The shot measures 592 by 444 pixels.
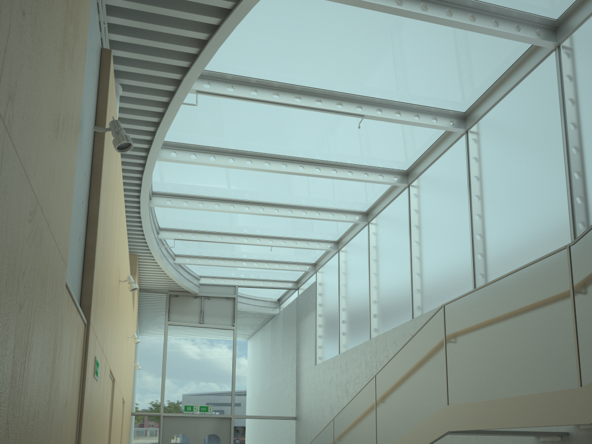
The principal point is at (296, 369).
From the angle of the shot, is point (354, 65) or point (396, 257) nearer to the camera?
point (354, 65)

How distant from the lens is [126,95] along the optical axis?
5.78 meters

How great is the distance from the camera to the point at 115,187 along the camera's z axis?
14.9ft

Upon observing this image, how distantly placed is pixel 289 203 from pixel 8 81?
9.06 meters

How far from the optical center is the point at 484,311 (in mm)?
4275

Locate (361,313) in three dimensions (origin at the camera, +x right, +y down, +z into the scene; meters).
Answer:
(1.41, -1.20, 10.68)

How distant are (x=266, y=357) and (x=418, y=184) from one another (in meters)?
7.46

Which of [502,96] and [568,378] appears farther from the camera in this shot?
[502,96]

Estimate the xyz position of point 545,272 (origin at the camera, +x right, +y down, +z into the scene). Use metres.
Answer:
(1.84, -0.71, 3.63)

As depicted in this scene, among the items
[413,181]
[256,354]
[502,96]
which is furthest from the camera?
[256,354]

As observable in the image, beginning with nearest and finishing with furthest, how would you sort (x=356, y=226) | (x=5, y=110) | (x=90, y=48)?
(x=5, y=110) < (x=90, y=48) < (x=356, y=226)

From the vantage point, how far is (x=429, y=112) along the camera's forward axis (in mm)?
7155

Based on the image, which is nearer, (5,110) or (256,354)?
(5,110)

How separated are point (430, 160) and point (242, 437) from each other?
8957 millimetres

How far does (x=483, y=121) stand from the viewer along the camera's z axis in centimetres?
697

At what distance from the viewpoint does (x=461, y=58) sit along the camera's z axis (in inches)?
242

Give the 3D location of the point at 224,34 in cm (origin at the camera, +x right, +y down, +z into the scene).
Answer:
(-72, -333, 490)

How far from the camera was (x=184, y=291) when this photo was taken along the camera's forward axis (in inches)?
564

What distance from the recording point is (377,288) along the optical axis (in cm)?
997

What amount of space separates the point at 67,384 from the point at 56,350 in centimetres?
61

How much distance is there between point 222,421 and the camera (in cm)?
1416

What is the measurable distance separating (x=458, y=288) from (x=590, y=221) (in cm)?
229

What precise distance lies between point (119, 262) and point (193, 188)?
160 inches
